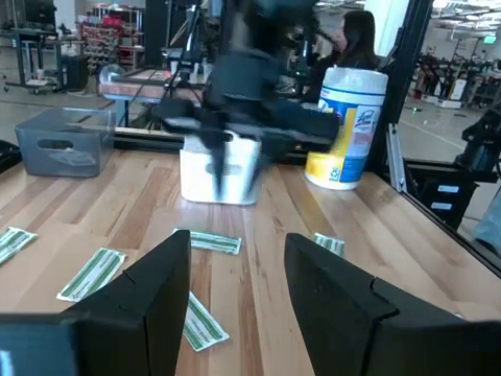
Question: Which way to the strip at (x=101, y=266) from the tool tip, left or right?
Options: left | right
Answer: left

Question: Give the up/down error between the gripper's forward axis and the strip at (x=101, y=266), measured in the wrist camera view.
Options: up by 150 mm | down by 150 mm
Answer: down by 150 mm

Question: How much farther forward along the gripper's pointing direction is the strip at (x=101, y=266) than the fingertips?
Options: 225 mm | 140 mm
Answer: 225 mm

